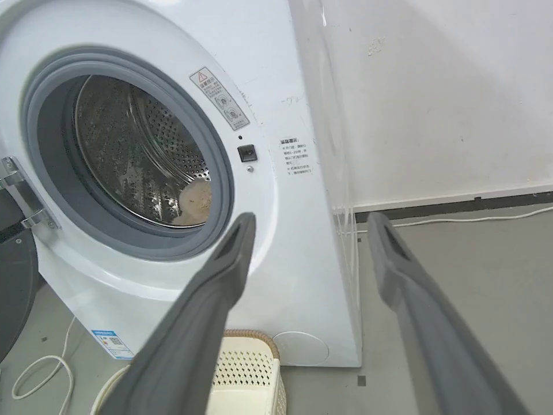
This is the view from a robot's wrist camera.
From where this photo was taken, how far away is the white wall located at [484, 87]? Reply in plain English.
From where the picture was taken, the white wall located at [484, 87] is about 70.1 cm away.

what depth is the spot at pixel [294, 321] at
Reply in plain English.
The spot at pixel [294, 321] is at a depth of 50.4 cm.

is the spot at pixel [26, 64] closer than 80 cm to the camera
Write 1 for yes and 0 for no.
1

Which has the lower depth value, the spot at pixel [63, 159] or the spot at pixel [327, 244]? Reply in plain English.
Out of the spot at pixel [63, 159] and the spot at pixel [327, 244], closest to the camera is the spot at pixel [327, 244].

